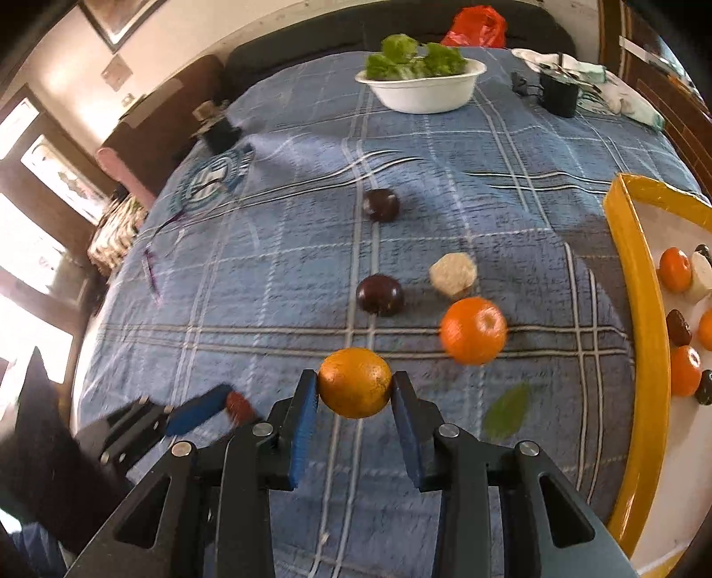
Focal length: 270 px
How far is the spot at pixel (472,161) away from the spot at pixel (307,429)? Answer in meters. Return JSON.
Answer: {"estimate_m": 0.245}
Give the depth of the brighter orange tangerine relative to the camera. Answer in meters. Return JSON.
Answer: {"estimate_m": 0.129}
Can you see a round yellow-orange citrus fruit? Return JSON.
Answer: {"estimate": true}
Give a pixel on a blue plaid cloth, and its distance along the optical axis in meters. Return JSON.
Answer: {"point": [285, 276], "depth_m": 0.212}
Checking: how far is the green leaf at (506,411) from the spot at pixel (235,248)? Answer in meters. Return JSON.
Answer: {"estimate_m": 0.260}
